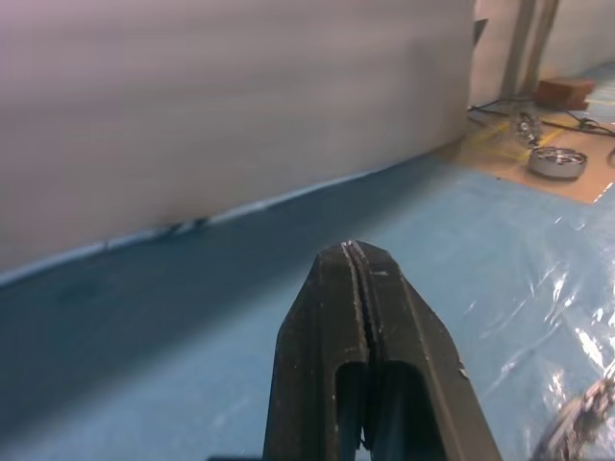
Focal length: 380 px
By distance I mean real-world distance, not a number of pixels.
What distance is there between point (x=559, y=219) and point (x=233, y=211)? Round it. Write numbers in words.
twenty inches

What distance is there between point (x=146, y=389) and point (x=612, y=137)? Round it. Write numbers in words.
thirty-nine inches

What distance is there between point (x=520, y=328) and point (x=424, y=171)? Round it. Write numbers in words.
sixteen inches

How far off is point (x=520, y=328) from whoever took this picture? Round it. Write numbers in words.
sixteen inches

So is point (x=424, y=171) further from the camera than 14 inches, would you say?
yes

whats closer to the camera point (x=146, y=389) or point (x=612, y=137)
point (x=146, y=389)

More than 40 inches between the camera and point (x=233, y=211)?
no

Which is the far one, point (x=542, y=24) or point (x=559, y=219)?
point (x=542, y=24)

